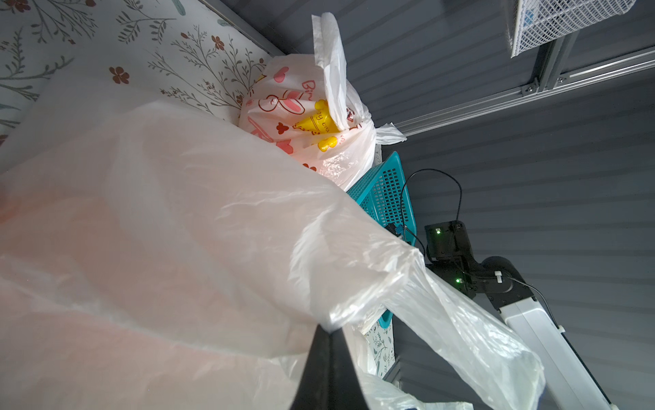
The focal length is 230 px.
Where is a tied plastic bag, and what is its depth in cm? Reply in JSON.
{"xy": [305, 111], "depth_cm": 32.4}
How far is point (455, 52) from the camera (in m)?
0.49
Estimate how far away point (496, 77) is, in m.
0.57
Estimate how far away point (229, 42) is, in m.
0.35
